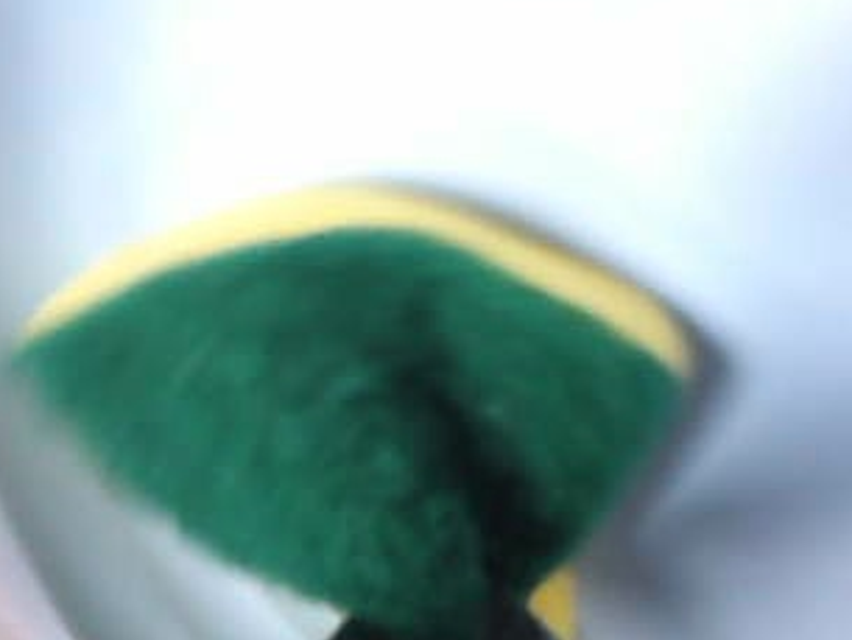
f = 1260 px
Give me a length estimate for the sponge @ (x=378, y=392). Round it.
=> About 9 centimetres.
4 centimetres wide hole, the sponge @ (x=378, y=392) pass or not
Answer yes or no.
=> No.
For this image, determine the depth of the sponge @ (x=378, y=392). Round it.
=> About 16 centimetres.
